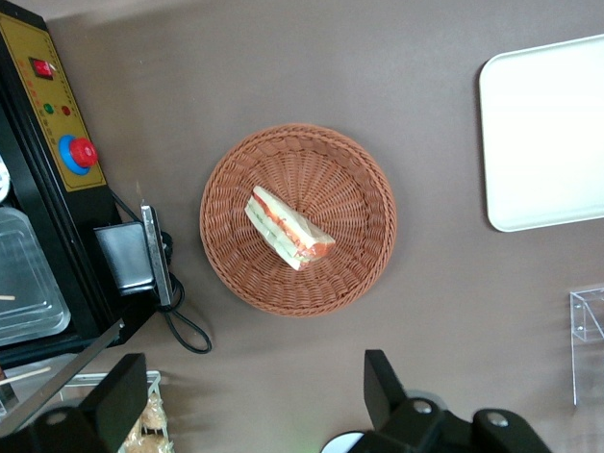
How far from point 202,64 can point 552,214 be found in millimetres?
590

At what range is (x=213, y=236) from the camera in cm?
57.5

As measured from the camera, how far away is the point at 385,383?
0.12 metres

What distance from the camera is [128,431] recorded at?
12.9cm

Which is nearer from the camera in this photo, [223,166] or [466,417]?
[223,166]

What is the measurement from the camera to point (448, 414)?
0.346ft

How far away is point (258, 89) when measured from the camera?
56.6 centimetres

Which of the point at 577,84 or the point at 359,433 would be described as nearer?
the point at 577,84

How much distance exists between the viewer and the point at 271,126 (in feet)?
1.75

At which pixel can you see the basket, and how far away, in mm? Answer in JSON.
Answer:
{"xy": [353, 180], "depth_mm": 581}

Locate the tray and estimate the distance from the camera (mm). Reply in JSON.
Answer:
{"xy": [548, 140], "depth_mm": 559}

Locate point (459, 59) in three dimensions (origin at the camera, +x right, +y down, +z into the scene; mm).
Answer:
(229, -244, 541)

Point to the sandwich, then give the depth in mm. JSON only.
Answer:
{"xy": [289, 228], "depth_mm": 520}

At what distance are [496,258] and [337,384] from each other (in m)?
0.35

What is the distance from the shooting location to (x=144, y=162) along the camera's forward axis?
59.9 cm

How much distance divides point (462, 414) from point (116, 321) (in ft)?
2.01

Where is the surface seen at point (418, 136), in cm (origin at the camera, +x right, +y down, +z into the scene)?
(17.9, -13.8, 56.9)

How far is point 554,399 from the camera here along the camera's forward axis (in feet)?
2.16

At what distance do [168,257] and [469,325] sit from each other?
52.2 cm
